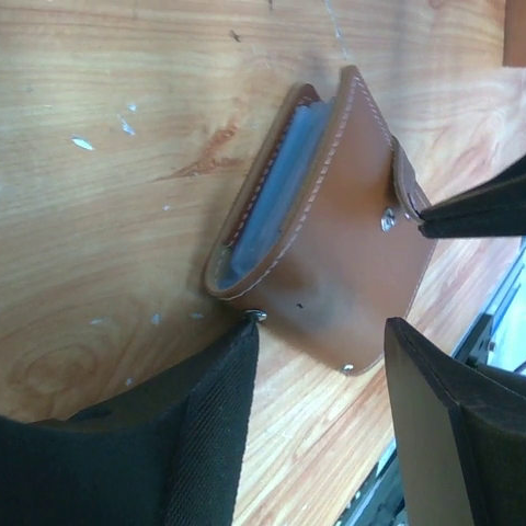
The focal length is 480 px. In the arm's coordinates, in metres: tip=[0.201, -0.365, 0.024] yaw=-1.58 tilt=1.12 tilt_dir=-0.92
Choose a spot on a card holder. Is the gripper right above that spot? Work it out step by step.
Card holder: pixel (332, 282)
Where the gripper would land: (308, 324)
Gap right in the image ~ 0.006 m
Gap up in the image ~ 0.013 m
Image right, in the arm's axes = (cos(yaw), sin(yaw)) = (cos(-1.58), sin(-1.58)) = (-0.009, -1.000)
Image up, in the arm's axes = (-sin(yaw), cos(yaw)) = (1.000, -0.009)
Move = gap right * image right + gap up * image up = 0.006 * (-0.009, -1.000) + 0.013 * (1.000, -0.009) = (0.013, -0.006) m
New position = tip + move = (0.201, -0.365) + (0.013, -0.006) = (0.214, -0.371) m
Distance to move = sqrt(0.013**2 + (-0.006)**2) = 0.014 m
Lined up (within 0.02 m)? 0.014 < 0.02, so yes
